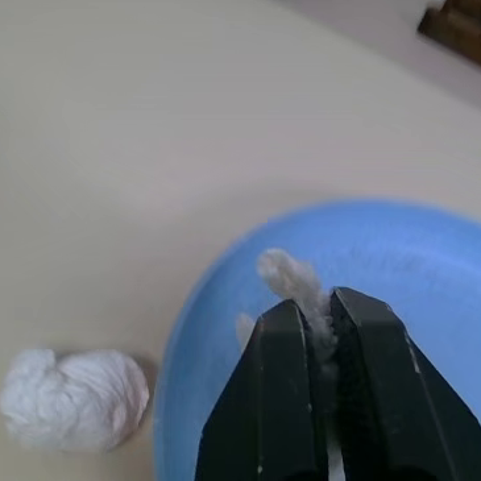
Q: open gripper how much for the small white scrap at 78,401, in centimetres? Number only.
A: 2.8
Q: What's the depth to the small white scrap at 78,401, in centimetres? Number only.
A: 14.5
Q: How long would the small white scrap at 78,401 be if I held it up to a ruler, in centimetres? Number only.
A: 4.1
